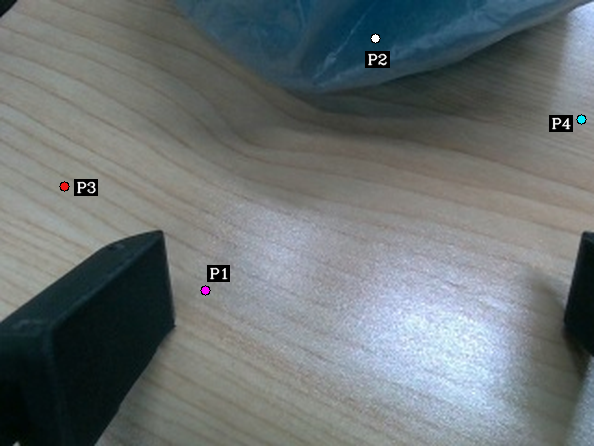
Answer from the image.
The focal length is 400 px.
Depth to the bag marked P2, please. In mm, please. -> 109mm.
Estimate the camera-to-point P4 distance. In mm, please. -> 120mm.
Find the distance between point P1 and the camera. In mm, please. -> 106mm.
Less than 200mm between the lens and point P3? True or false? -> True.
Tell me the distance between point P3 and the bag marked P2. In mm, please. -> 99mm.
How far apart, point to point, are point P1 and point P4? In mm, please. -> 125mm.
